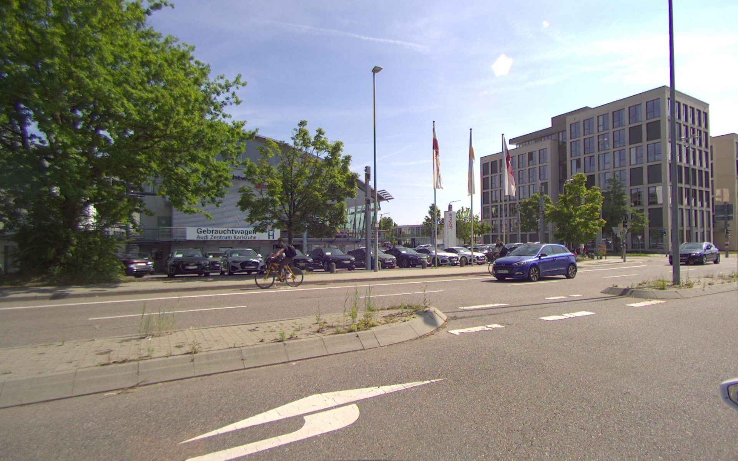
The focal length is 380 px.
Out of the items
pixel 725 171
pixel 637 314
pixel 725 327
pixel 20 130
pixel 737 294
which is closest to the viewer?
pixel 725 327

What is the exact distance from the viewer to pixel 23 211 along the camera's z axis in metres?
15.7

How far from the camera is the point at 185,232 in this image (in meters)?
31.8

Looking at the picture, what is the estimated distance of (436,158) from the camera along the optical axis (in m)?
23.2

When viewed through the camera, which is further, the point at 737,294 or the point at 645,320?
the point at 737,294

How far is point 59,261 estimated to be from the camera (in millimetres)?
14192

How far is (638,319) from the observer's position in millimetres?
6711

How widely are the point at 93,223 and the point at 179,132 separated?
238 inches

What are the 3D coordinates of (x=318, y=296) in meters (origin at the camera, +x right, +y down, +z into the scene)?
(-1.42, 1.63, 10.17)

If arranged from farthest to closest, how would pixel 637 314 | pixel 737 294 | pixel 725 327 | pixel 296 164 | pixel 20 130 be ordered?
pixel 296 164
pixel 20 130
pixel 737 294
pixel 637 314
pixel 725 327

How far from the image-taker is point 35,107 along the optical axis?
33.8 feet

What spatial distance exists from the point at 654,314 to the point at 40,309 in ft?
42.2

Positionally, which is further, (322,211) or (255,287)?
(322,211)

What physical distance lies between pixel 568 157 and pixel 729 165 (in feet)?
108

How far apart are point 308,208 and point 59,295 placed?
1020 centimetres

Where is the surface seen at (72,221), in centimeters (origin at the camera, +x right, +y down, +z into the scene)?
(-1189, -46, 1502)

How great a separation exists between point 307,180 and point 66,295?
10062 mm

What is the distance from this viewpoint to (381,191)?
142 feet

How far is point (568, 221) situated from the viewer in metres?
29.5

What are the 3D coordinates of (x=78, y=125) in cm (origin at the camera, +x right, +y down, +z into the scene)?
(-1043, -370, 1347)

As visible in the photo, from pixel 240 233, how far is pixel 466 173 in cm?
2050

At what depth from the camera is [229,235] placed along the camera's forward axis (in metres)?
33.6

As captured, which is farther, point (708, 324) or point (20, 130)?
point (20, 130)
